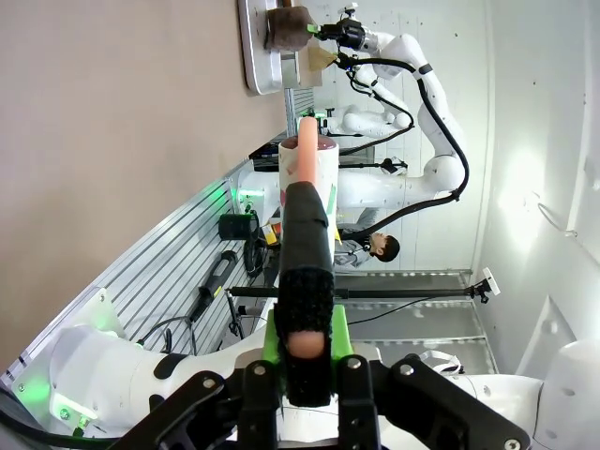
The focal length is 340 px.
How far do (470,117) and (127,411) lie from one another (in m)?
4.26

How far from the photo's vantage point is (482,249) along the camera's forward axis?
4013mm

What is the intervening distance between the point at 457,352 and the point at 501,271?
1.04 m

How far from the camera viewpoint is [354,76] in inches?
79.85

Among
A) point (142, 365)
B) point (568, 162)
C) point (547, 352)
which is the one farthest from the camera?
point (547, 352)

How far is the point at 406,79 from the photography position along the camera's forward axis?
3506 mm

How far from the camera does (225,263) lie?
0.94 meters

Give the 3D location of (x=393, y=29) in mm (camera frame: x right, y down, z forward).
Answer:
(997, -2449, 3282)

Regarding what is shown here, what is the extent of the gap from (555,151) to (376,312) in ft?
8.41

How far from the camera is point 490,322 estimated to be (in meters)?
3.54

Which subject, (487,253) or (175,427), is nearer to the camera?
(175,427)

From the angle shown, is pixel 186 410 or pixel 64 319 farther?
pixel 64 319

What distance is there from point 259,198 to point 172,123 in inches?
24.31

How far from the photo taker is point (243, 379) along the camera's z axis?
0.344 feet

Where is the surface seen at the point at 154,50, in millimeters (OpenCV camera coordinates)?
(-207, -261, 377)

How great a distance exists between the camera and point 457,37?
319.1 cm

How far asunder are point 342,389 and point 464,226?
14.969ft

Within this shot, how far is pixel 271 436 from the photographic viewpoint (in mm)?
79

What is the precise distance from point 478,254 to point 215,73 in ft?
14.37

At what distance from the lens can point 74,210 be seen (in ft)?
0.91

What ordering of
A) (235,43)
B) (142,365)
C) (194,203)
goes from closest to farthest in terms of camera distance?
1. (142,365)
2. (235,43)
3. (194,203)

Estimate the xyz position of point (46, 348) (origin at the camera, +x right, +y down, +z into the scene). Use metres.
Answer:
(-0.347, 0.141, 0.342)

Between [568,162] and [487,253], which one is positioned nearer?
[568,162]
